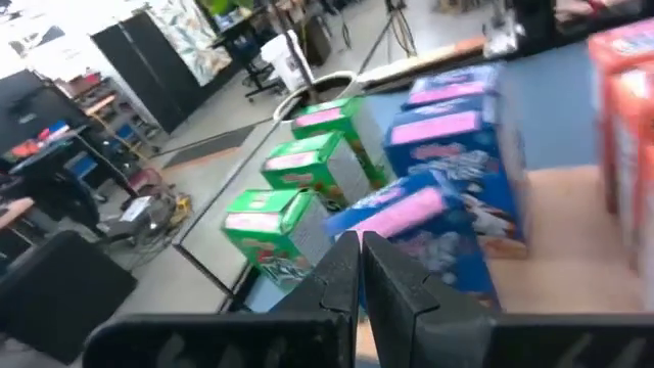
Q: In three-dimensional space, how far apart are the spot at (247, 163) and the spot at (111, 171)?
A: 3.20 m
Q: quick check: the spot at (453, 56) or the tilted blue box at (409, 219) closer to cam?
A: The tilted blue box at (409, 219)
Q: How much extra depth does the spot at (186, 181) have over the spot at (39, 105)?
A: 1.03 m
